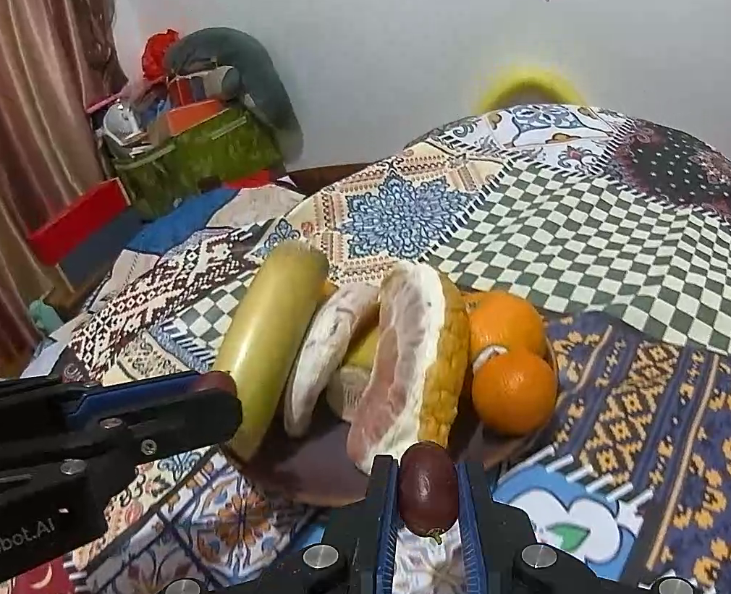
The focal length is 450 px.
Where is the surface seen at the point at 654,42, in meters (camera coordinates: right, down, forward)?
(0.742, -0.742, 0.894)

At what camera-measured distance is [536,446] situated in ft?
0.602

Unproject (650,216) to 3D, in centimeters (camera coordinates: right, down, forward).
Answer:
(25.1, -8.2, 34.1)

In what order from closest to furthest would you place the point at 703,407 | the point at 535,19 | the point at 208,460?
1. the point at 703,407
2. the point at 208,460
3. the point at 535,19

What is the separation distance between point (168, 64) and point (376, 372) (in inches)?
72.62

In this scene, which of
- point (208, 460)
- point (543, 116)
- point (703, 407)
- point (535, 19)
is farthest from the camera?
point (535, 19)

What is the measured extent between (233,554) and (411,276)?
16.4cm

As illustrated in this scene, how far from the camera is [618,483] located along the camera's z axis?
0.157m

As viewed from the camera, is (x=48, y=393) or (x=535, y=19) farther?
(x=535, y=19)

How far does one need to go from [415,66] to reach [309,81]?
0.417m

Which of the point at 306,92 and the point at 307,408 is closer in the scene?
the point at 307,408

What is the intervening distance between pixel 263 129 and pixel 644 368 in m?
1.688

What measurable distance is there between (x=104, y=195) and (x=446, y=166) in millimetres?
944

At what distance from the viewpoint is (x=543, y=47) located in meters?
1.078

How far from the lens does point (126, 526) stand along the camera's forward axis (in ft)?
0.673

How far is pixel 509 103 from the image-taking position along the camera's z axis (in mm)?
1243

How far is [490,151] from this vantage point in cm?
46.2

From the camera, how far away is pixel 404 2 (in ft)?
3.878

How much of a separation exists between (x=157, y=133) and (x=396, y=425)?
159.7 cm

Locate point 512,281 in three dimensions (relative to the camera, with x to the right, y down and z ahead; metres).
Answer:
(0.107, -0.013, 0.316)

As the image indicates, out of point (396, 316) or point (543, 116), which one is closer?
point (396, 316)

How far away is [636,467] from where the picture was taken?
16.0 centimetres

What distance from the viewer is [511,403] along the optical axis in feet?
0.565
